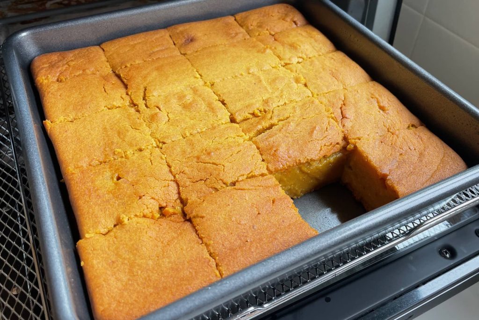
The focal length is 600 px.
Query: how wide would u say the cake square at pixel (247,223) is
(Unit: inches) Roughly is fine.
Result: Maybe 2 in.
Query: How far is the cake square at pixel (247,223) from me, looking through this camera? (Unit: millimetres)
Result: Depth: 289 mm.
